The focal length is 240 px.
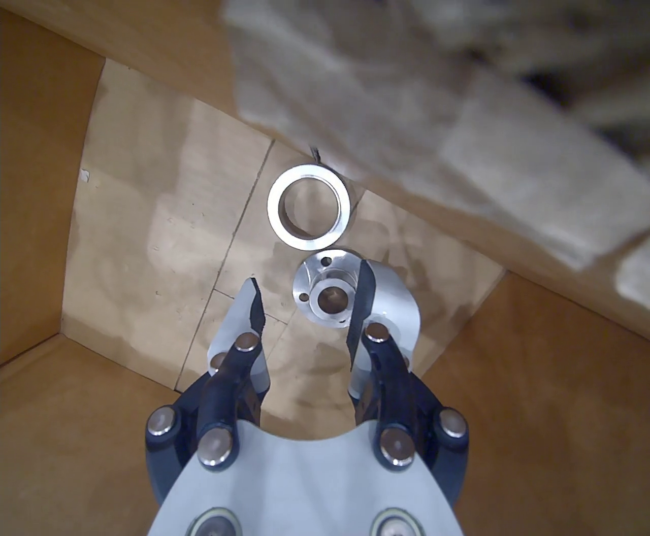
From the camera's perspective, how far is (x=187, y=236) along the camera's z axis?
16.8 centimetres

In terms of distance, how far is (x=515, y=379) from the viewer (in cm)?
12.6

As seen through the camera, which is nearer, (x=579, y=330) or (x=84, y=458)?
(x=579, y=330)

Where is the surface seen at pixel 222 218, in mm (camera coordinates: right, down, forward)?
(-65, -33, 162)

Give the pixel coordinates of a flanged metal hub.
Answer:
(330,297)

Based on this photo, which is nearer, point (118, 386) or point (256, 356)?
point (256, 356)

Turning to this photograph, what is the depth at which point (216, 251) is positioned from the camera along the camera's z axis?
171 millimetres

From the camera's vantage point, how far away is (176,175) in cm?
15.5

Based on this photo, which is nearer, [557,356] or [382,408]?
[382,408]

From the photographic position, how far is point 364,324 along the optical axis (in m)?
0.093

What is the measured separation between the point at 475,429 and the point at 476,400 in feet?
0.051

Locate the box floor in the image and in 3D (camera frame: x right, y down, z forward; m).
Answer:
[153,244], at (-0.119, -0.018, 0.172)

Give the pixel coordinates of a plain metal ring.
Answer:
[309, 214]

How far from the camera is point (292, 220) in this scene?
15.8 centimetres

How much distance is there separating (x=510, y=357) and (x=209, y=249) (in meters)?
0.195

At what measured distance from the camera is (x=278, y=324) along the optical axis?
18.6 centimetres

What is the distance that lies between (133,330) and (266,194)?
0.158m

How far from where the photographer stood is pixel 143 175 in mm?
156

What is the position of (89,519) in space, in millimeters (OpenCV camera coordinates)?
(-135, 144, 127)

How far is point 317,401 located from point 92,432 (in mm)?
163

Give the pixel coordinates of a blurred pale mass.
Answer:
(458, 102)
